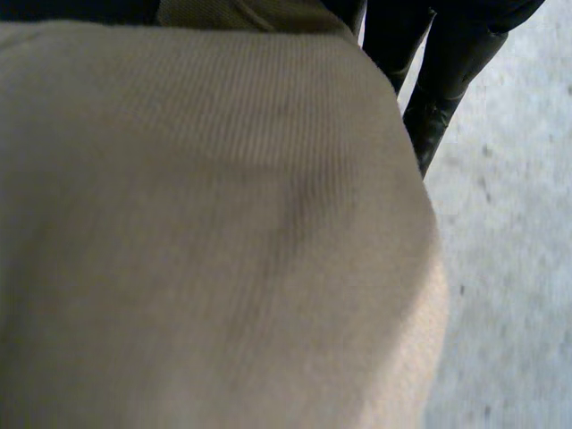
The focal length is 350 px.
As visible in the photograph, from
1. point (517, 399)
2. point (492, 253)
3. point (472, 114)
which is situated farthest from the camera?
point (472, 114)

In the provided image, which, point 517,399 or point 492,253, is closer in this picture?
point 517,399

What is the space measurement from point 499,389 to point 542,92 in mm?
457

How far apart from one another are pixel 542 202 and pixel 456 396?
0.287 meters

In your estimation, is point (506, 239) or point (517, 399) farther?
point (506, 239)

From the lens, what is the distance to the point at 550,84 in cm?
56.2

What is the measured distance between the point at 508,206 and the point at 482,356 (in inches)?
8.16

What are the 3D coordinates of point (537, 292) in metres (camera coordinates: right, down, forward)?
(0.315, 0.100, 0.431)

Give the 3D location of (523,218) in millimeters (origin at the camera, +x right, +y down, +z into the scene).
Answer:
(325, 9, 472)

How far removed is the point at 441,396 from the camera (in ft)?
1.288

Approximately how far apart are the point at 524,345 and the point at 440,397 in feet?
0.388

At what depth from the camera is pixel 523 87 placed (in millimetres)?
564

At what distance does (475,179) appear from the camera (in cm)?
50.3

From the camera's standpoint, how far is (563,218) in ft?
1.534

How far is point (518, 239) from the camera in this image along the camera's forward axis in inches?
18.15

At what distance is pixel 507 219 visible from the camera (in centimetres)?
47.4

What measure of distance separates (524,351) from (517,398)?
5.2cm

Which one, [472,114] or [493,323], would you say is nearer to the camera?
[493,323]

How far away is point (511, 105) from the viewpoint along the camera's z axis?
55.2 centimetres

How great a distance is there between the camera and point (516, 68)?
58.2 centimetres

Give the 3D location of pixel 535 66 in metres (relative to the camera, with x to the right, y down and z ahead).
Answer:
(0.420, -0.241, 0.580)

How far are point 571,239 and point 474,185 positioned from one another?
0.443ft

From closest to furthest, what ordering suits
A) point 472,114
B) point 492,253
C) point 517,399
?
point 517,399
point 492,253
point 472,114
